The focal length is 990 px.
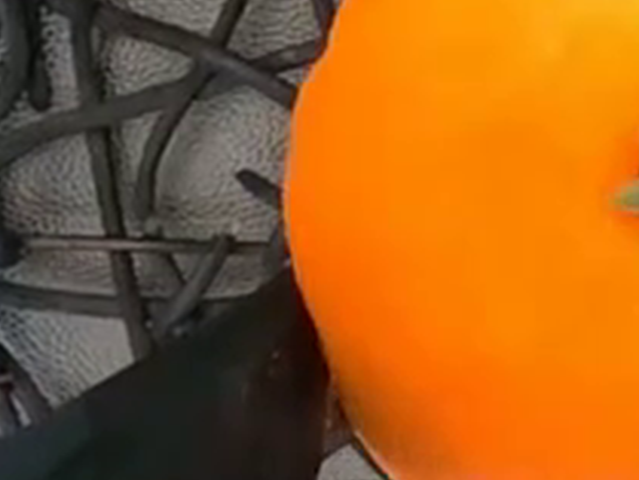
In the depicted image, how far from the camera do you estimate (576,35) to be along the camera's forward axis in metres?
0.08

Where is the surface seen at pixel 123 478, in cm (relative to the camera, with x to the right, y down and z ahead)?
(-1.1, 1.5, 6.7)

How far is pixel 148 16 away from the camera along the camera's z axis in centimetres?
15.5

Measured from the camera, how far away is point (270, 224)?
0.544 ft

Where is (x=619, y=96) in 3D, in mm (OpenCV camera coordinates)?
(24, -11, 77)

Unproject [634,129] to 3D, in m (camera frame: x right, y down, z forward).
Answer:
(0.025, -0.009, 0.077)

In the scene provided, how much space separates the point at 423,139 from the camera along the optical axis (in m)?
0.08

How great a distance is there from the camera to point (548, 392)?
0.08m

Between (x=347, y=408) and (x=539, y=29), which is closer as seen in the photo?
(x=539, y=29)

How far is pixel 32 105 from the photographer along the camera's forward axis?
0.17 metres

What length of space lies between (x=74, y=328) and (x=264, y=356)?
3.88 inches

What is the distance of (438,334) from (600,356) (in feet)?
0.05

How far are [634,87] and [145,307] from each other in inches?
4.25

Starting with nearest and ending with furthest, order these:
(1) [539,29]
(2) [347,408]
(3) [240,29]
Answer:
(1) [539,29]
(2) [347,408]
(3) [240,29]

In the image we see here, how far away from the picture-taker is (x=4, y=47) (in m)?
0.16

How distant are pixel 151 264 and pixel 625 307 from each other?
0.10 m

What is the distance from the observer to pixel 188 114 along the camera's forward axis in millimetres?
165

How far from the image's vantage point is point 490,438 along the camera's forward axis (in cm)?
8.9

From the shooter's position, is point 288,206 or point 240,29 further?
point 240,29

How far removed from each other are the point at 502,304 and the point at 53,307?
102mm

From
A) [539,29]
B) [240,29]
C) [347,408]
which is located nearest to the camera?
[539,29]

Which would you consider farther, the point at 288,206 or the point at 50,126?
the point at 50,126
